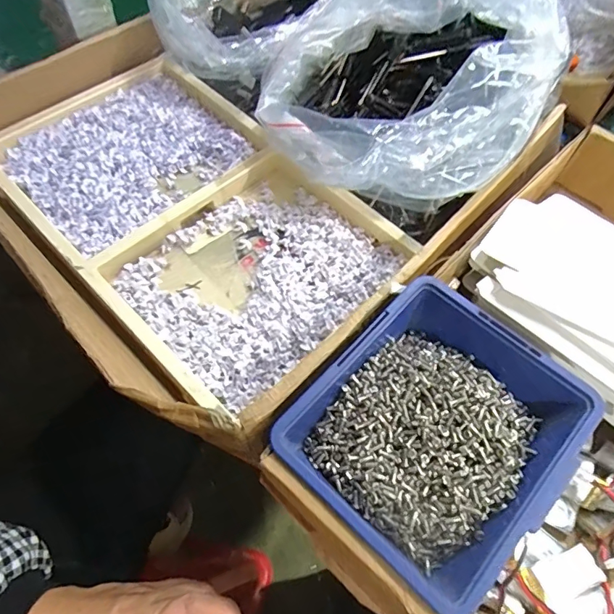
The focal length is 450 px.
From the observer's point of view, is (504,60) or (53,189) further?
(53,189)

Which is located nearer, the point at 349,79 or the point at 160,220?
the point at 160,220

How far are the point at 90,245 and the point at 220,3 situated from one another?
0.28 meters

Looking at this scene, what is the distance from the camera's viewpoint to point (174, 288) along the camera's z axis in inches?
12.81

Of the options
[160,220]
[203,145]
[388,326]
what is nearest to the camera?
[388,326]

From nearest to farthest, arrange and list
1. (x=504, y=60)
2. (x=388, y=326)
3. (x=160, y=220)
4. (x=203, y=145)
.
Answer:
(x=388, y=326) < (x=504, y=60) < (x=160, y=220) < (x=203, y=145)

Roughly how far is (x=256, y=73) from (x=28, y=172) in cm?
20.2

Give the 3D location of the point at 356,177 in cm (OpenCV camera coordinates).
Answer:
(3.3, -8.8, 31.0)

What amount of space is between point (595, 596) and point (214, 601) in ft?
0.73

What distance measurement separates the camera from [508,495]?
0.738 feet

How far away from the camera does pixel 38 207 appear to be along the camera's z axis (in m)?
0.34

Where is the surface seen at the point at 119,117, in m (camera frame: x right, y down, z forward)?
(-0.161, -0.162, 0.386)

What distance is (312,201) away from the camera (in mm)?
371

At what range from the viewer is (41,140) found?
37.3cm

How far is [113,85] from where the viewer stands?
407mm

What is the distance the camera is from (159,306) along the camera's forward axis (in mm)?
311

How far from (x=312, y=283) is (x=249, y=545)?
789 millimetres

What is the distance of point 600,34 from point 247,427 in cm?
54.8

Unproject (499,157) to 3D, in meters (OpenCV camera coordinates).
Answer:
(0.133, -0.103, 0.316)

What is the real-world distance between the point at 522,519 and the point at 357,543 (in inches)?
3.13

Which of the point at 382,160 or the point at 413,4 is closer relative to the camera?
the point at 382,160

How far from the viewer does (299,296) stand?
31.7 centimetres

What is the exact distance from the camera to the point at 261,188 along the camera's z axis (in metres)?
0.38
